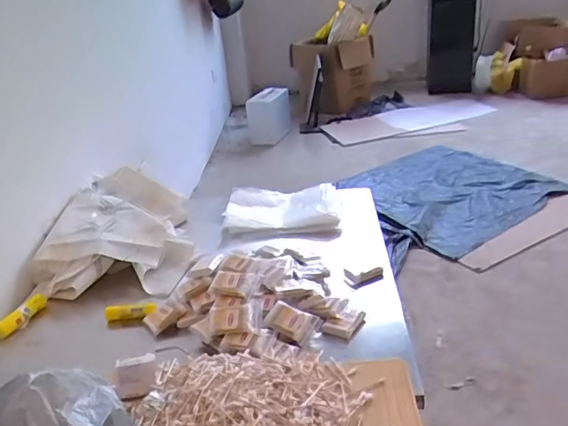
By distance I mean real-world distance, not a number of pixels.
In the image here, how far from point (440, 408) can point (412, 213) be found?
91.1cm

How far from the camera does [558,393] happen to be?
1.24m

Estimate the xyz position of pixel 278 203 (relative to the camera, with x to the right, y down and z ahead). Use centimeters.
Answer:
(-1.5, -2.4, 134.9)

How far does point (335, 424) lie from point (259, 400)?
0.10 metres

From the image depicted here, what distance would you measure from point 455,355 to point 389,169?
118.1 cm

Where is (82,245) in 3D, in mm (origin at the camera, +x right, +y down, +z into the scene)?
(-437, 71, 1108)

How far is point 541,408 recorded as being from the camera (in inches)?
47.88

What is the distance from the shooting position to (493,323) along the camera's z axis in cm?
147.7

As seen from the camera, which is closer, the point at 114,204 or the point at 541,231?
the point at 114,204

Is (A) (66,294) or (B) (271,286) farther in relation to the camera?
(A) (66,294)

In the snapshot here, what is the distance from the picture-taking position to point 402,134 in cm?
281.7

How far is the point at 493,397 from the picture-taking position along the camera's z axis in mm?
1243

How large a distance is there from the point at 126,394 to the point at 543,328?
1170 mm

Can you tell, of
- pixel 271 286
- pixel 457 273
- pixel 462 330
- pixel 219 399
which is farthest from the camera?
pixel 457 273

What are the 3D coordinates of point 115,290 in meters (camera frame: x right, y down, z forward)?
(-0.356, 0.164, 1.084)

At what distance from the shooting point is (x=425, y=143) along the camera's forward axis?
2.61m

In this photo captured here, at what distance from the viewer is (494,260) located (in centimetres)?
171.0

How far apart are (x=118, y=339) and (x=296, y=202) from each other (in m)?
0.57

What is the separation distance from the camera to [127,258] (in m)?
1.10

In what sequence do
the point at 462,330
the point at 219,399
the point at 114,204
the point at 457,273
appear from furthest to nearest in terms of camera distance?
the point at 457,273, the point at 462,330, the point at 114,204, the point at 219,399

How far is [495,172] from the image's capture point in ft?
7.25

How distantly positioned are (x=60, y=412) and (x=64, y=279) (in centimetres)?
51.8
